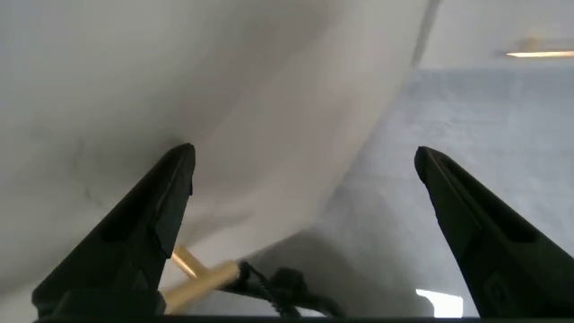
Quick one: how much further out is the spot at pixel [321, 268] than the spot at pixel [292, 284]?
14.6 cm behind.
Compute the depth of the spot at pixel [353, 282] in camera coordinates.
Depth: 67.5 cm.
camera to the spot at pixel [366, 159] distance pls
It's about 69.5 cm away.
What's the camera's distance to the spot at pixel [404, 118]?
Approximately 67.8 cm.
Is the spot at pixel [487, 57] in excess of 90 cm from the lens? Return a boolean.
false
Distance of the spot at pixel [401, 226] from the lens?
Maybe 65.4 cm.
